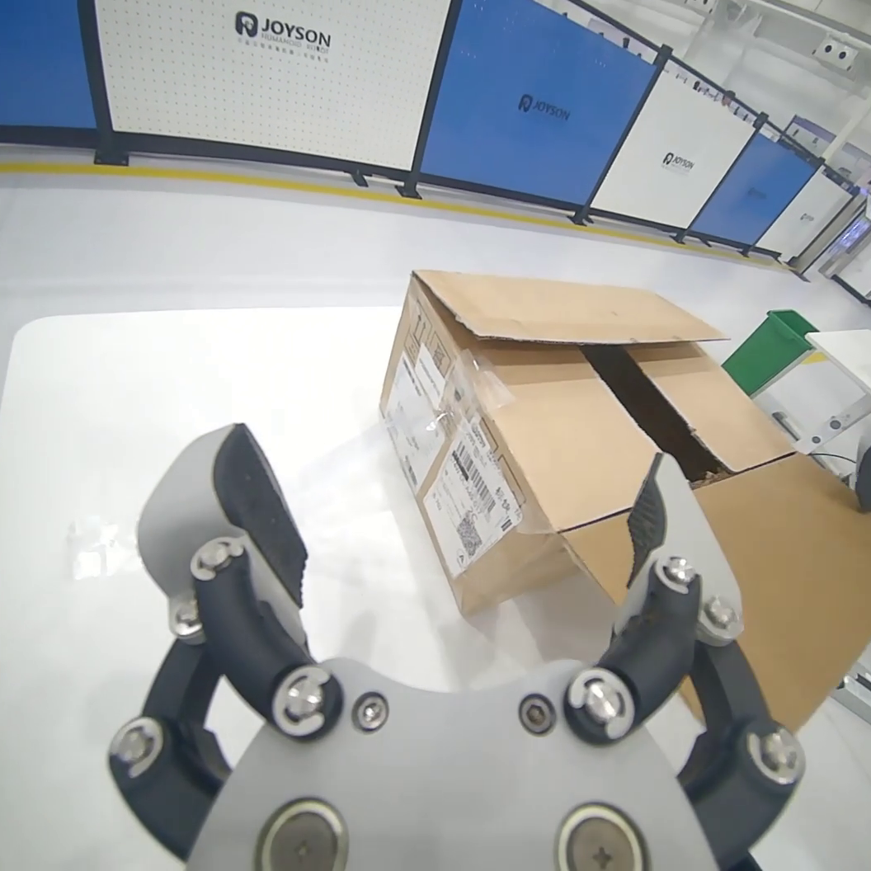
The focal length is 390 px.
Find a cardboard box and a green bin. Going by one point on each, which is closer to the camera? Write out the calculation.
Cardboard box: pixel (529, 400), depth: about 26.7 cm
Green bin: pixel (778, 343), depth: about 171.8 cm
Depths: 26.7 < 171.8
Closer: cardboard box
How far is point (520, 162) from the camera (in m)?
2.57
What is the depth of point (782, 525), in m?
0.26
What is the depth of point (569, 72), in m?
2.19
